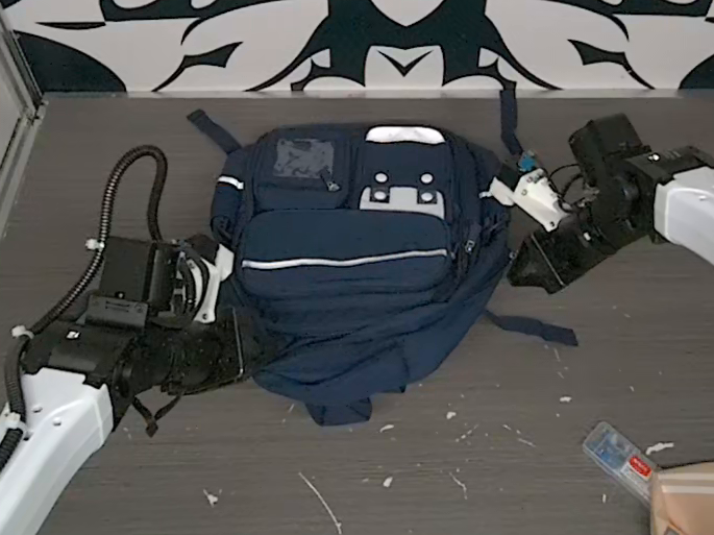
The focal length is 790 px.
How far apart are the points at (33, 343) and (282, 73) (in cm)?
74.1
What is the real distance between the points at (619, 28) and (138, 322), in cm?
87.3
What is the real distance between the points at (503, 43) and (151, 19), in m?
0.54
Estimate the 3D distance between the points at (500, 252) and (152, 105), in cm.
64.9
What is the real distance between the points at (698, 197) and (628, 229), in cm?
13.2
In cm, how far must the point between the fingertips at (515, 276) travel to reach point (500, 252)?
4.2
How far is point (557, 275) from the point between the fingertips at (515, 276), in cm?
11.3
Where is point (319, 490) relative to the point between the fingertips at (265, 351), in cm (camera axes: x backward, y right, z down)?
-3.4, 5.4, 15.9
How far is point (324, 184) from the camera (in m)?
1.03
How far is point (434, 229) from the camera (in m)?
0.95
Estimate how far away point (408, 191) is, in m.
1.02
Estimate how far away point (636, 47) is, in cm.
122.8
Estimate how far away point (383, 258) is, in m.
0.89
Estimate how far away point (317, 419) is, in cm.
82.8
